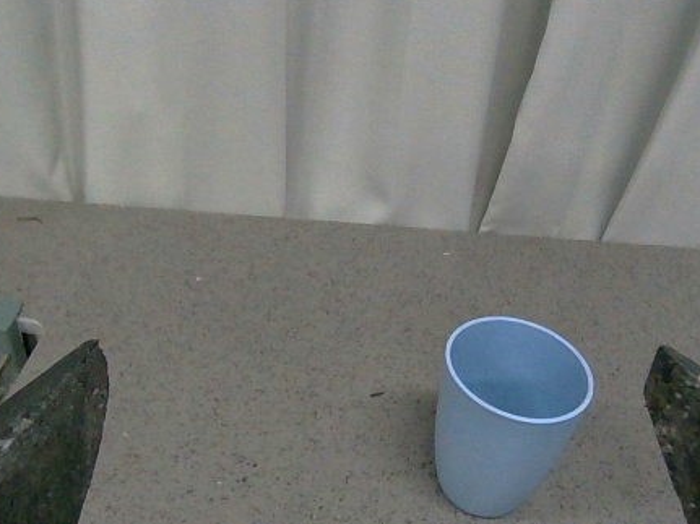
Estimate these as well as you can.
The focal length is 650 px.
**Question:** What's the distance from my viewpoint to the spot at pixel column 298, row 396?
[A] 93.1 centimetres [B] 45.9 centimetres
**Answer:** B

**Question:** Could you estimate how far the spot at pixel column 320, row 120 is from the camera?
[A] 100.2 centimetres [B] 164.6 centimetres [C] 270.4 centimetres [D] 61.0 centimetres
**Answer:** D

**Question:** Between the spot at pixel column 544, row 229 and the spot at pixel column 533, row 343, what's closest to the camera?
[A] the spot at pixel column 544, row 229 [B] the spot at pixel column 533, row 343
**Answer:** B

**Question:** camera to the spot at pixel column 587, row 276 distance pls
[A] 34.5 centimetres [B] 62.0 centimetres
**Answer:** B

